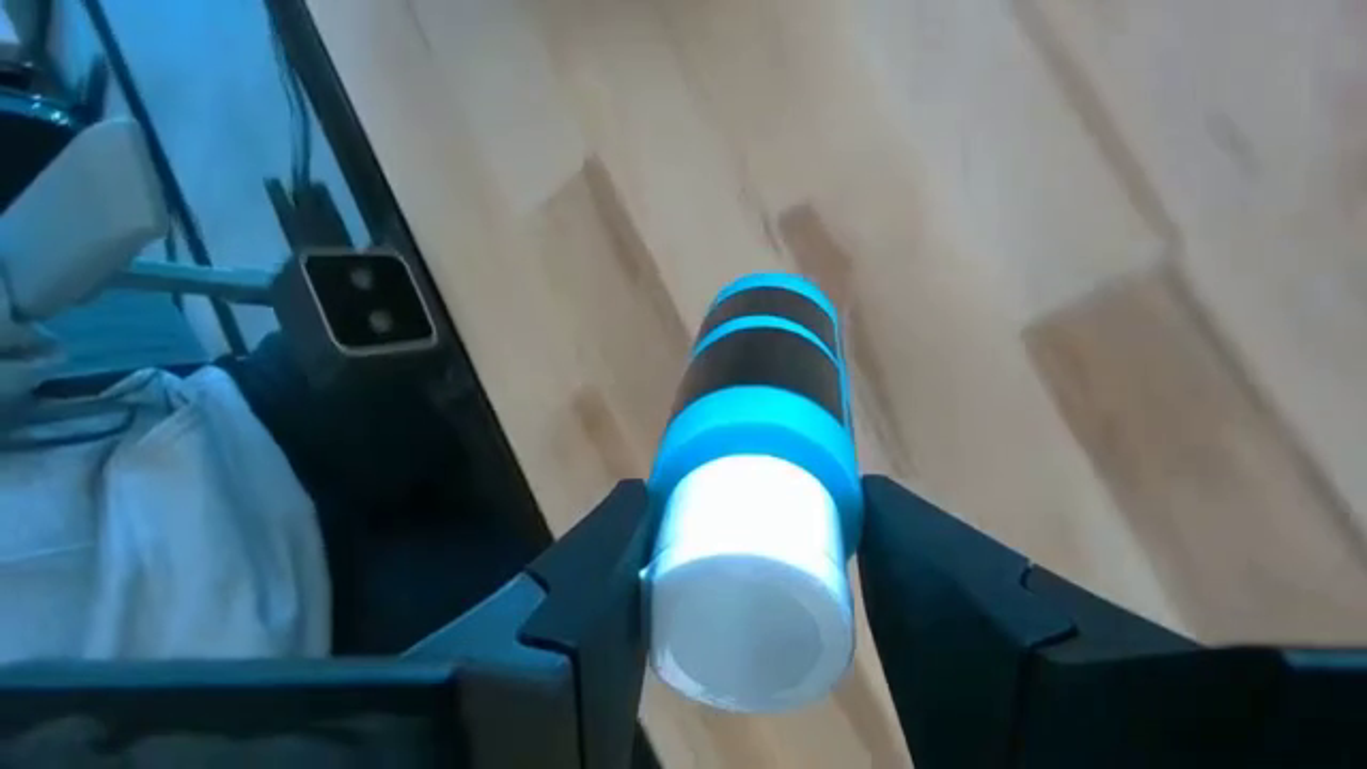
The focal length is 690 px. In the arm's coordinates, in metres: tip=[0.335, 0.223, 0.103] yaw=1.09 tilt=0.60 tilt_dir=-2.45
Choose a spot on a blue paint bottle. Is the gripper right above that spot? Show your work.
Blue paint bottle: at (752, 462)
Going straight down, the gripper lands at: (763, 503)
Error right in the picture ≈ 0.005 m
Error up in the picture ≈ 0.010 m
Picture right, in the arm's axes = (cos(yaw), sin(yaw)) = (cos(1.09), sin(1.09)) = (0.462, 0.887)
Picture up, in the arm's axes = (-sin(yaw), cos(yaw)) = (-0.887, 0.462)
Move = error right × picture right + error up × picture up = 0.005 × (0.462, 0.887) + 0.010 × (-0.887, 0.462) = (-0.007, 0.009) m
New position = tip + move = (0.335, 0.223) + (-0.007, 0.009) = (0.328, 0.232) m
Length of the move = √((-0.007)² + 0.009²) = 0.011 m
Lined up (within 0.02 m)? 0.011 < 0.02, so yes
